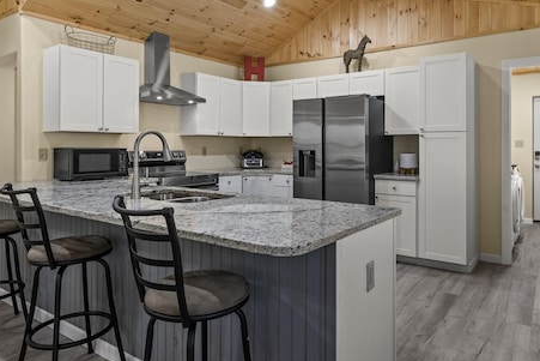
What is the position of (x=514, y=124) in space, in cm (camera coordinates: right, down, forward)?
(410, -94, 659)

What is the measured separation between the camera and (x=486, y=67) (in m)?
4.30

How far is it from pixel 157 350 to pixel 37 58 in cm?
318

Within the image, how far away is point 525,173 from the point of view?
6.55m

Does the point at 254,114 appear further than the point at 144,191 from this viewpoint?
Yes

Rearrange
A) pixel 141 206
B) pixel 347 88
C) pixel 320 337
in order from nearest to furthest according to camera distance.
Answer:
pixel 320 337 < pixel 141 206 < pixel 347 88

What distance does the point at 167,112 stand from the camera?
529 cm

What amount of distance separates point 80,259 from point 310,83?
3.83 m

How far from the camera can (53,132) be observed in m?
4.21

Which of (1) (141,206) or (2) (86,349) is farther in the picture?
(2) (86,349)

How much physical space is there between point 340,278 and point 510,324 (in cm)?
202

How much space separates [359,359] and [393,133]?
130 inches

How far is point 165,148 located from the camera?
2323 mm

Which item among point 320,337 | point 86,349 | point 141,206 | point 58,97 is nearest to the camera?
point 320,337

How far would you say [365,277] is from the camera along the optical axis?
1770mm

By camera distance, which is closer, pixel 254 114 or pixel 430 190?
pixel 430 190

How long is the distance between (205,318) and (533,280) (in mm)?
3569

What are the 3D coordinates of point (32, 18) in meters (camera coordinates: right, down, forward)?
(-2.23, -1.53, 4.00)

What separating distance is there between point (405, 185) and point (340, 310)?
3022 millimetres

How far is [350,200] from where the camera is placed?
4542 mm

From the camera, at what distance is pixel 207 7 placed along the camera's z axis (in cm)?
471

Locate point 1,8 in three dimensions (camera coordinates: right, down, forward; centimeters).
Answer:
(-261, -168, 415)

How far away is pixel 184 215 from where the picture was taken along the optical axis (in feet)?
6.21
